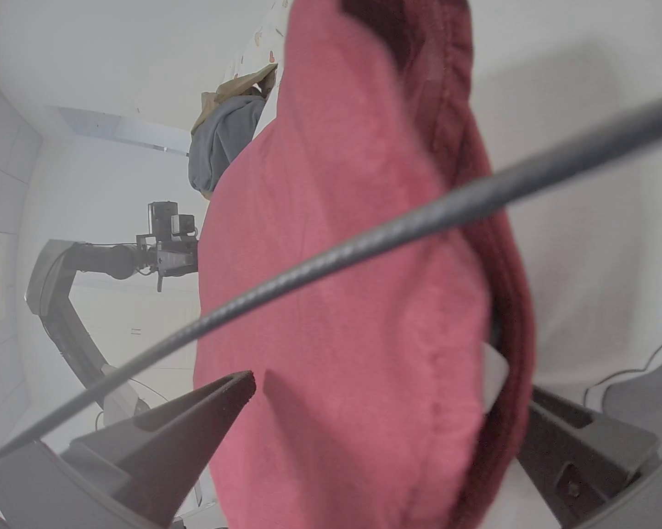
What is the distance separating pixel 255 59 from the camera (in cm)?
70.0

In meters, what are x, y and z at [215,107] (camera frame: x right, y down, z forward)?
(-0.290, -0.376, 0.490)

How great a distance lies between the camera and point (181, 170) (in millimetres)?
3019

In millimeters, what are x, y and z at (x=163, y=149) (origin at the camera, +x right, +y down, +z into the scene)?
(-2577, -1689, 3012)

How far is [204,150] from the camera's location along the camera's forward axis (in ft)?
1.644

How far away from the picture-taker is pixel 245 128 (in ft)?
1.588

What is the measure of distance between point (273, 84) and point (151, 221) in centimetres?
45.4

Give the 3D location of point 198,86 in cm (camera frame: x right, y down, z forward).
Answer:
(-85.7, -108.2, 116.8)

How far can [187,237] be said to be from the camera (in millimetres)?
348

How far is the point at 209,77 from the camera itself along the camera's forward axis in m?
1.102

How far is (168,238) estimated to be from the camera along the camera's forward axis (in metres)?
0.355

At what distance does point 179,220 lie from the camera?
0.347 m

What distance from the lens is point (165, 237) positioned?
0.352 metres

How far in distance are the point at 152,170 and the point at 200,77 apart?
7.872 ft
